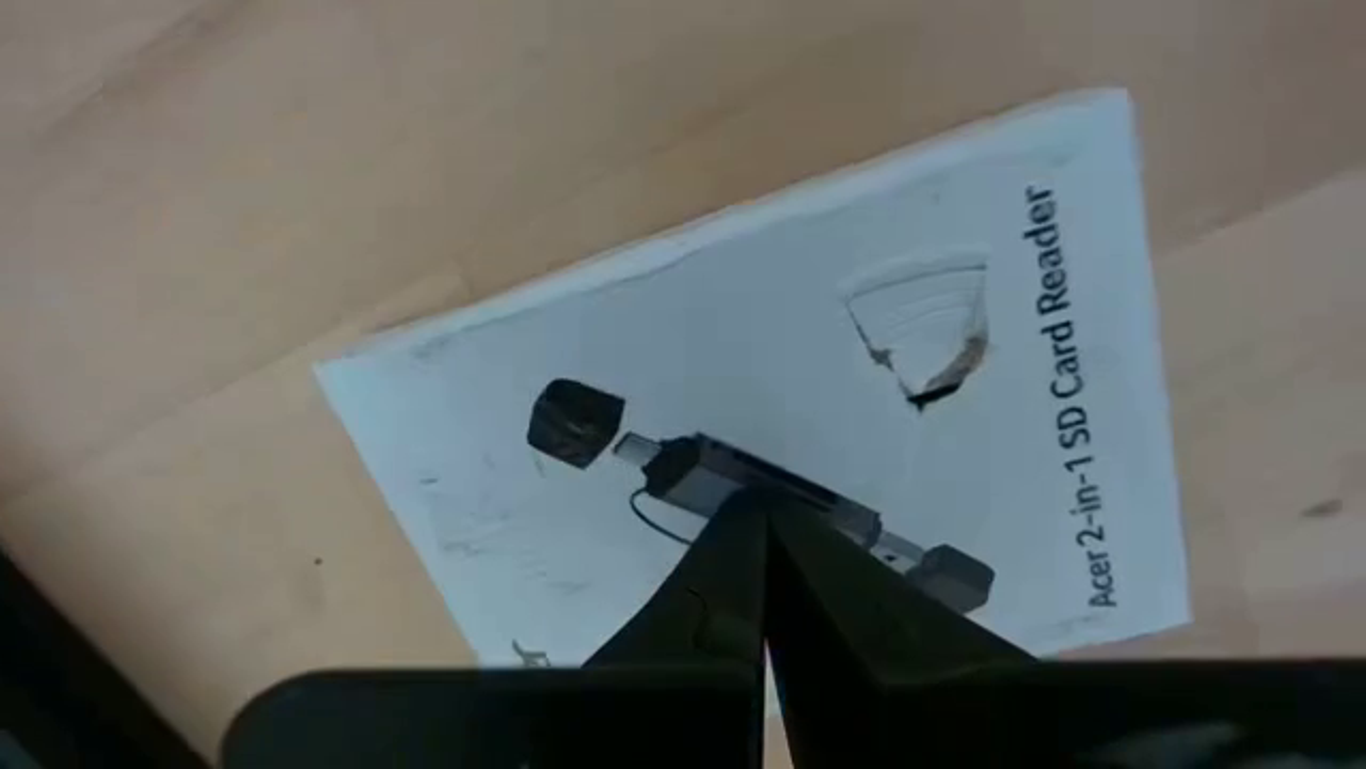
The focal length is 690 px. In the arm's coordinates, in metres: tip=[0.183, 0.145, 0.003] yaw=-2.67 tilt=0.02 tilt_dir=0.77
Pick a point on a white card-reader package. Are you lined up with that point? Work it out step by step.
White card-reader package: pixel (790, 366)
Where the gripper would land: (747, 475)
Offset right in the image ≈ 0.005 m
Offset up in the image ≈ 0.025 m
Image right, in the arm's axes = (cos(yaw), sin(yaw)) = (cos(-2.67), sin(-2.67)) = (-0.891, -0.454)
Image up, in the arm's axes = (-sin(yaw), cos(yaw)) = (0.454, -0.891)
Move = offset right × image right + offset up × image up = 0.005 × (-0.891, -0.454) + 0.025 × (0.454, -0.891) = (0.007, -0.025) m
New position = tip + move = (0.183, 0.145) + (0.007, -0.025) = (0.190, 0.120) m
Distance to move = √(0.007² + (-0.025)²) = 0.026 m
Lined up (within 0.02 m)? 0.026 ≥ 0.02, so no
